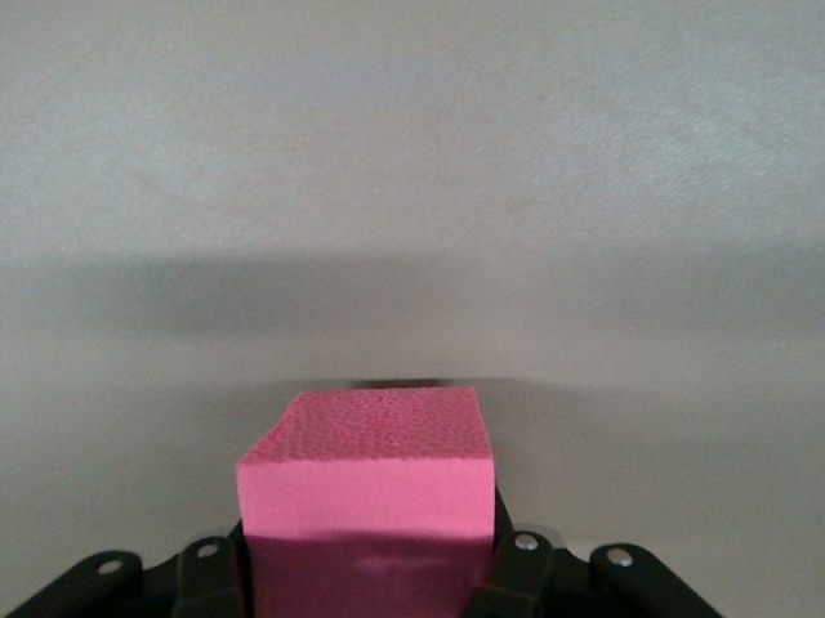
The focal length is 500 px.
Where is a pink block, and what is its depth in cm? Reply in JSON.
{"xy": [368, 489], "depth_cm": 10.9}
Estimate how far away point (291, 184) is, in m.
0.18
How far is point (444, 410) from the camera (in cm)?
14.5
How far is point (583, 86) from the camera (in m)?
0.17
